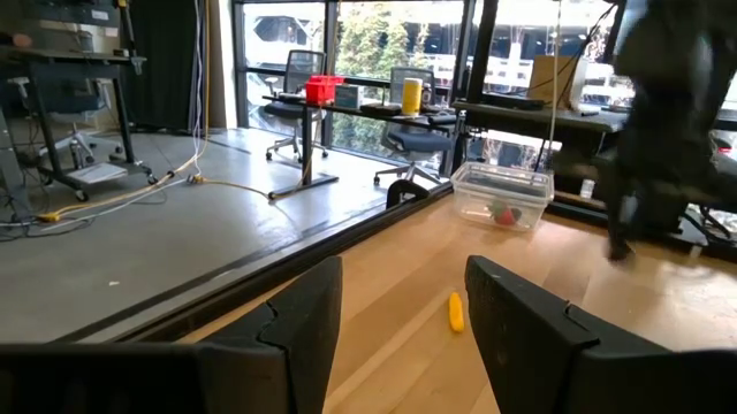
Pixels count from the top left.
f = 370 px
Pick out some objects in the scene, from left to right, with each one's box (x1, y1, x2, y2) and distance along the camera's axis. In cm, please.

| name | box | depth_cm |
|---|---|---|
| black desk | [0, 46, 155, 200] | 245.6 |
| office chair | [9, 78, 122, 169] | 310.5 |
| black curtain | [124, 0, 205, 132] | 437.9 |
| black desk | [263, 95, 451, 199] | 334.0 |
| office chair | [264, 49, 328, 162] | 364.7 |
| red object | [305, 75, 344, 105] | 249.1 |
| office chair | [374, 67, 451, 185] | 295.4 |
| yellow cylindrical container | [402, 78, 423, 116] | 231.7 |
| yellow marker | [449, 292, 464, 332] | 39.3 |
| clear plastic bin | [451, 162, 554, 231] | 60.4 |
| red object | [494, 208, 517, 225] | 62.2 |
| cardboard box | [527, 55, 587, 109] | 110.5 |

